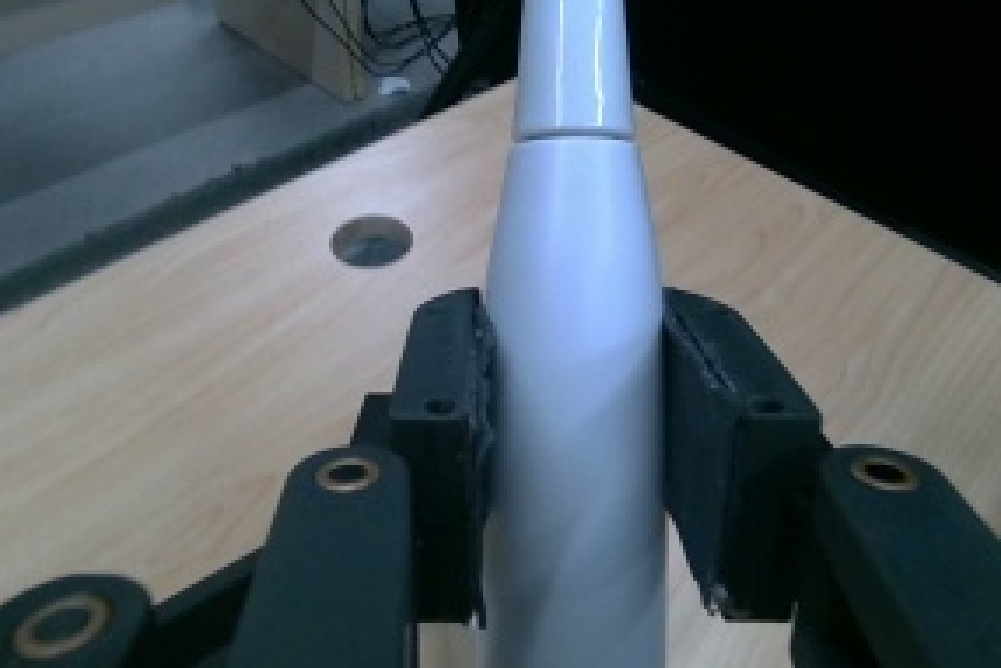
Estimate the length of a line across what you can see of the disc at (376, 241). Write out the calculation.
True span ≈ 5.0 cm
Opposite edges: (330, 241), (411, 241)
Apparent span = 411 − 330 = 81 px
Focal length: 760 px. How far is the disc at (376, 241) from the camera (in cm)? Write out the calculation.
Distance from the camera = focal length × true span / apparent span = 760 × 5.0 / 81 = 46.9 cm
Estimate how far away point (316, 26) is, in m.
1.71
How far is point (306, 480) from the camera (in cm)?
7.0
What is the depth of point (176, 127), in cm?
168.7
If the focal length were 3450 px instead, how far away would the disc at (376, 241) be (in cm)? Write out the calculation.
Distance from the camera = focal length × true span / apparent span = 3450 × 5.0 / 81 = 213.0 cm
